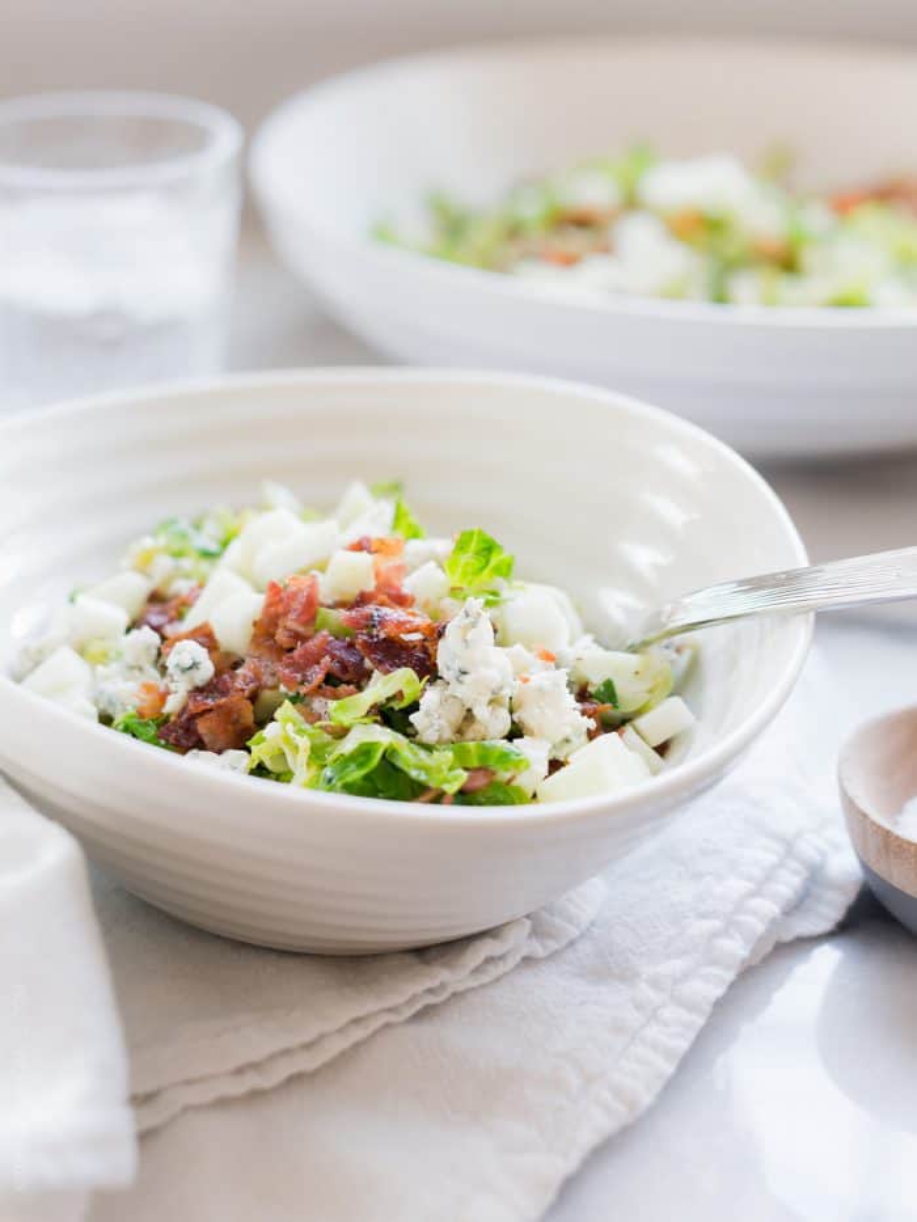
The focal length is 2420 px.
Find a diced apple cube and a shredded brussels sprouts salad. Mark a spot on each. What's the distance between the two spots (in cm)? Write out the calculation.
Diced apple cube: pixel (596, 772), depth: about 48.3 cm
Shredded brussels sprouts salad: pixel (359, 660), depth: about 51.0 cm
Gap in the image plane: about 5.3 cm
Depth gap = 51.0 - 48.3 = 2.7 cm
Distance = sqrt(gap in the image plane^2 + depth gap^2) = sqrt(5.3^2 + 2.7^2) = 5.9 cm
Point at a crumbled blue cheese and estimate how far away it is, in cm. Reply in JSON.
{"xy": [467, 683], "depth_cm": 49.1}
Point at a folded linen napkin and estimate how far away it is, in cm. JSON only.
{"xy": [284, 994], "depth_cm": 48.5}
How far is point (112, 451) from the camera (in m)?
0.585
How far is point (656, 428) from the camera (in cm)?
57.8
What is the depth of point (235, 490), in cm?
60.4
